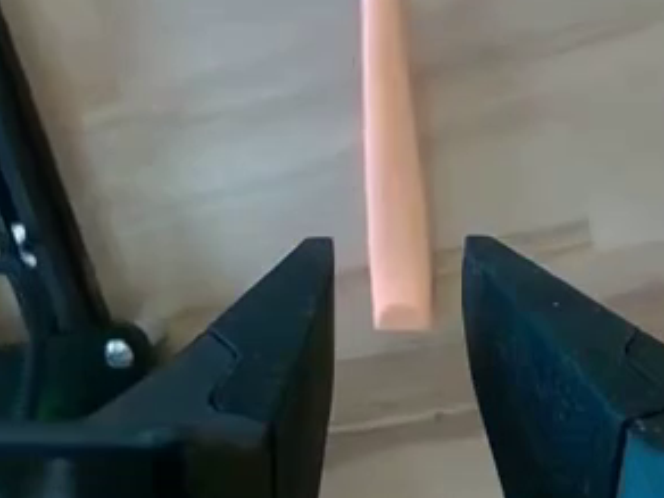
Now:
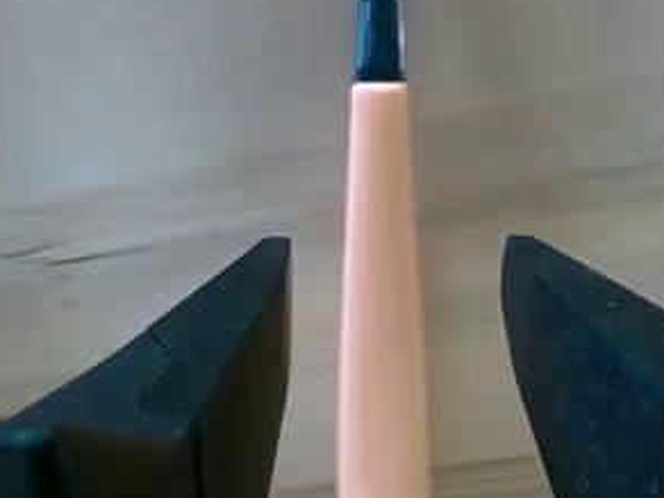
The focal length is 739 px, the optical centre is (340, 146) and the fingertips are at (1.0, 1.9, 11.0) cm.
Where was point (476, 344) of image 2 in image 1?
[457, 156]
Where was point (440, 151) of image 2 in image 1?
[428, 32]
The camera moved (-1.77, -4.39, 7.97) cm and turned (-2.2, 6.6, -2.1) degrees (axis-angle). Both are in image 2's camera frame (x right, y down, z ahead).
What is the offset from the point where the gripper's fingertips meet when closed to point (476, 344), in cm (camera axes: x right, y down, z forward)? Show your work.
Same point in image 1: (457, 156)
Lens distortion: small
With the camera's turn undone = (457, 156) rotated by (2.2, -6.6, 2.1) degrees = (371, 130)
Shift in y = 130 − 344 = -214 px
Pixels from centre = 130 − 146 = -16 px
Depth = (focal length × move down − pixels from centre × move ahead) ÷ shift = (739 × (-4.39) − (-16) × 7.97) ÷ (-214) = (-3244.21 − (-127.52)) ÷ (-214) = -3116.69 ÷ (-214) = 14.6 cm
Right of the camera = (x − centre x) × depth ÷ focal length = (476 − 340) × 14.6 ÷ 739 = 2.7 cm
Down from the camera = (y − centre y) × depth ÷ focal length = (344 − 146) × 14.6 ÷ 739 = 3.9 cm
Offset = (right, down, depth) − fingertips = (2.7, 3.9, 14.6) − (1.0, 1.9, 11.0) = (1.7, 2.0, 3.6) cm
Between the fingers? no
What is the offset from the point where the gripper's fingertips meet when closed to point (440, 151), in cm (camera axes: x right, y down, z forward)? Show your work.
Same point in image 1: (428, 32)
Lens distortion: small
With the camera's turn undone = (428, 32) rotated by (2.2, -6.6, 2.1) degrees = (347, 5)
Shift in y = 5 − 151 = -146 px
Pixels from centre = 5 − 146 = -141 px
Depth = (focal length × move down − pixels from centre × move ahead) ÷ shift = (739 × (-4.39) − (-141) × 7.97) ÷ (-146) = (-3244.21 − (-1123.77)) ÷ (-146) = -2120.44 ÷ (-146) = 14.5 cm
Right of the camera = (x − centre x) × depth ÷ focal length = (440 − 340) × 14.5 ÷ 739 = 2.0 cm
Down from the camera = (y − centre y) × depth ÷ focal length = (151 − 146) × 14.5 ÷ 739 = 0.1 cm
Offset = (right, down, depth) − fingertips = (2.0, 0.1, 14.5) − (1.0, 1.9, 11.0) = (1.0, -1.8, 3.5) cm
Between the fingers? no
